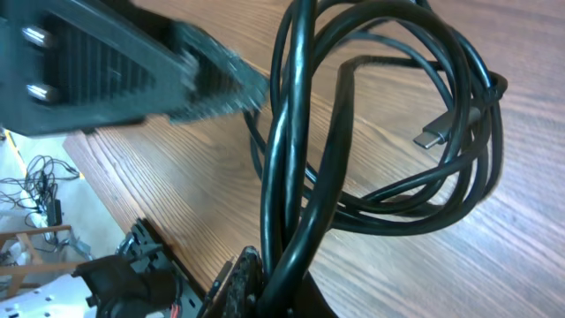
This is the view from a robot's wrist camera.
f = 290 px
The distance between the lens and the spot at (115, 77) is 11 cm.
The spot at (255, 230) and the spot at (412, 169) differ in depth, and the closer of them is the spot at (412, 169).
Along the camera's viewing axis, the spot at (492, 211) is 33 cm out.
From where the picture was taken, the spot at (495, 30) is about 37 cm away.
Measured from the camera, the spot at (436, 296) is 33 cm away.
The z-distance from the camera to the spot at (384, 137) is 40 cm.
